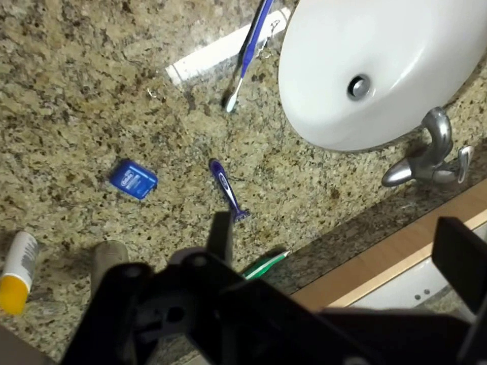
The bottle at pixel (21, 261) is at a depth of 0.447 m.
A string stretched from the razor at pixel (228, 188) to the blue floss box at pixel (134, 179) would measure 0.139 m.
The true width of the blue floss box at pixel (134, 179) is 0.055 m.
